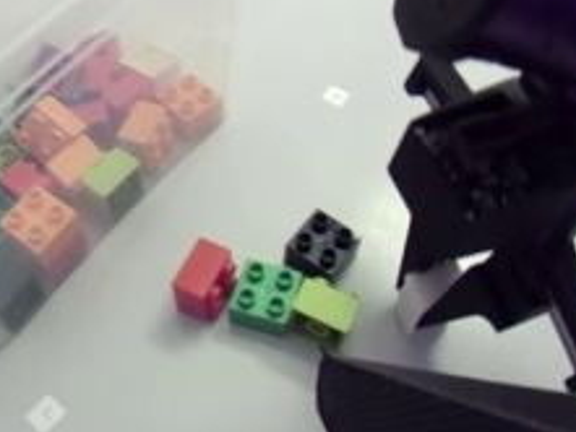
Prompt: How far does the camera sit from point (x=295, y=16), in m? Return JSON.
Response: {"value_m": 0.463}

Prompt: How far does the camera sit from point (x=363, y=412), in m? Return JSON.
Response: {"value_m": 0.091}

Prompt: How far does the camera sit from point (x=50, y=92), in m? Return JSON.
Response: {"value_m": 0.217}

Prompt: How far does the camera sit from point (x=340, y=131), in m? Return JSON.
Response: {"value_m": 0.396}

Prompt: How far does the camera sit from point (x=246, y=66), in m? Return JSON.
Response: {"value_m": 0.427}

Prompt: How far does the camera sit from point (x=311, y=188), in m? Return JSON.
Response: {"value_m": 0.370}

